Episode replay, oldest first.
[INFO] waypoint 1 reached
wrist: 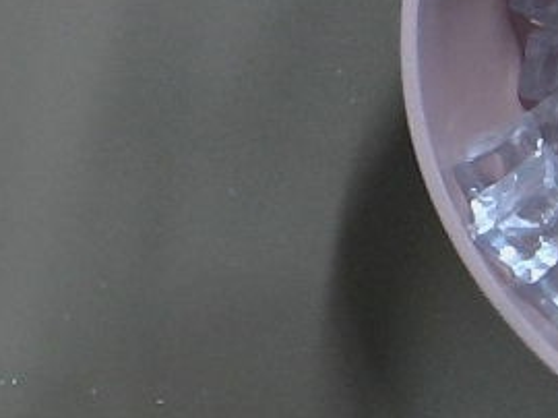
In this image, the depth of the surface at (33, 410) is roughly 32 centimeters.
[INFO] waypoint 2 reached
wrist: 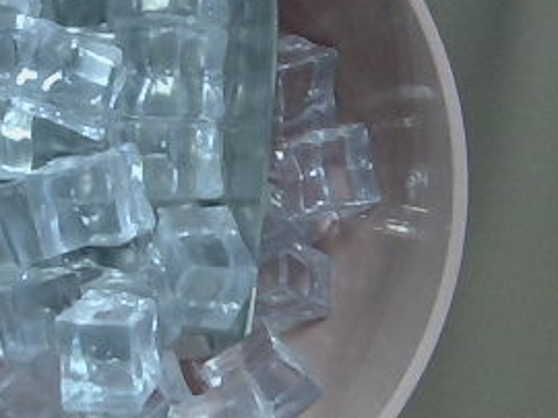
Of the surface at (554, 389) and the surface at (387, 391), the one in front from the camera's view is the surface at (387, 391).
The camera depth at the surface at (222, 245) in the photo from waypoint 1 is 32 centimeters.
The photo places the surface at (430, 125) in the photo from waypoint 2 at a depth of 25 centimeters.
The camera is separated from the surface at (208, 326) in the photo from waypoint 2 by 24 centimeters.
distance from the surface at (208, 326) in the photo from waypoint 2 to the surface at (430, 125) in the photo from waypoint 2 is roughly 8 centimeters
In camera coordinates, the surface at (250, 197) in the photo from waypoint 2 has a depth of 24 centimeters.
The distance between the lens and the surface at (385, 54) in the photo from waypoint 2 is 26 centimeters.
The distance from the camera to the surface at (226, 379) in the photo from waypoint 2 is 26 centimeters.
